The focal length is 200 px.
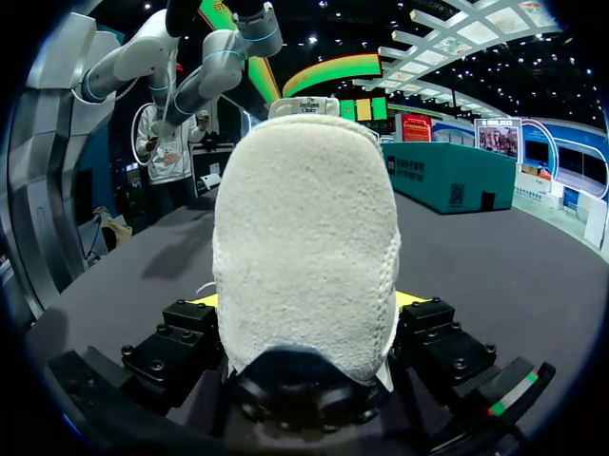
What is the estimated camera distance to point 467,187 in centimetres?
31.5

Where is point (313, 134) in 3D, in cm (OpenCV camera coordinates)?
(0.1, -2.5, 5.7)

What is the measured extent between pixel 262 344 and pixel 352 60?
8.02m

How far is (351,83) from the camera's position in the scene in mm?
6222

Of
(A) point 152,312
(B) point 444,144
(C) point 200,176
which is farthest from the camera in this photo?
(C) point 200,176

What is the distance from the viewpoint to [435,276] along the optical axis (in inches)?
6.55

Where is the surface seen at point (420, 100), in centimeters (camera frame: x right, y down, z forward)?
(433.4, -460.7, 598.6)

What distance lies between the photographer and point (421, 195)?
40.9 cm

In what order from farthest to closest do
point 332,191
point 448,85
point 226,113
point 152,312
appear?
1. point 448,85
2. point 226,113
3. point 152,312
4. point 332,191

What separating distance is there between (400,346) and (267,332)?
6.1 centimetres

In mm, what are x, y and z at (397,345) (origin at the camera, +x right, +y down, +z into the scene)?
(40, 58, 72)

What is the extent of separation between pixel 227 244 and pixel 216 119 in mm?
5356

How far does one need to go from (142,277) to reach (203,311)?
18.8 cm

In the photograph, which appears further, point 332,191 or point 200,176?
point 200,176

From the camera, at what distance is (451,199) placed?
0.32 meters

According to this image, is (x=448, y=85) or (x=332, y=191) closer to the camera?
(x=332, y=191)

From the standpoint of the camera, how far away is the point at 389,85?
602.5 centimetres

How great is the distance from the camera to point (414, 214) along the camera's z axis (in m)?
0.35

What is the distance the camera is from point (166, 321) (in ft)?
0.20

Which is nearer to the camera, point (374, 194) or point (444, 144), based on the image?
point (374, 194)

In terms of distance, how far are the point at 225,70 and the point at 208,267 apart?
1.389ft

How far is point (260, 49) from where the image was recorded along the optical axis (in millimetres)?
378

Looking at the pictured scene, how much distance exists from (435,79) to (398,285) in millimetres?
8480
